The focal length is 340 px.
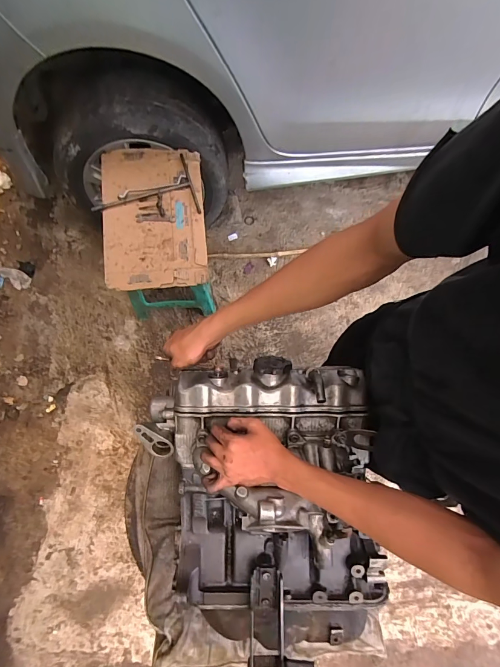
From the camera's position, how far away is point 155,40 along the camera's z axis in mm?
842

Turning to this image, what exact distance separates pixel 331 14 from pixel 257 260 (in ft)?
2.389

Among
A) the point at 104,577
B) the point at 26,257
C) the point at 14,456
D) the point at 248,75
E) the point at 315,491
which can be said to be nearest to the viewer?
the point at 315,491

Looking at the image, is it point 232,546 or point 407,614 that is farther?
point 407,614

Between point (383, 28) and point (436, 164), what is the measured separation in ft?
3.237

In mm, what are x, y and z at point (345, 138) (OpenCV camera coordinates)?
(278, -552, 1138)

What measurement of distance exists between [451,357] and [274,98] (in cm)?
93.9

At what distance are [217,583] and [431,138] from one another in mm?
1317

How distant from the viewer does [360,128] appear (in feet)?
3.612

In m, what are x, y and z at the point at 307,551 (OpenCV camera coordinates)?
(0.097, 0.376, 0.527)

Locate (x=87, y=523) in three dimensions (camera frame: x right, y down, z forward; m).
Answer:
(-0.596, 0.710, 1.114)

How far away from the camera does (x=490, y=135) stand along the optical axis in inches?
11.01

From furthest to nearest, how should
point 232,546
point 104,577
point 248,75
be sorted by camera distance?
point 104,577
point 248,75
point 232,546

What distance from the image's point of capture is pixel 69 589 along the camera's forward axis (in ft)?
3.396

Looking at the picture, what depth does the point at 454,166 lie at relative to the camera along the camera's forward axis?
1.007ft

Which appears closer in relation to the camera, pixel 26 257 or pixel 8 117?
pixel 8 117

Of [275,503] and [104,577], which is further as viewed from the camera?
[104,577]

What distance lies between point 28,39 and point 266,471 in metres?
1.032

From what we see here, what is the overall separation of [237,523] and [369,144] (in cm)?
115.3

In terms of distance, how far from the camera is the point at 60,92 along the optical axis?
1219 mm

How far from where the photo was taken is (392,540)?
1.131 ft

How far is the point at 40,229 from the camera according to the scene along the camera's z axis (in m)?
1.439

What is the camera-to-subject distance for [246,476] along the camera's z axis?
0.440 m
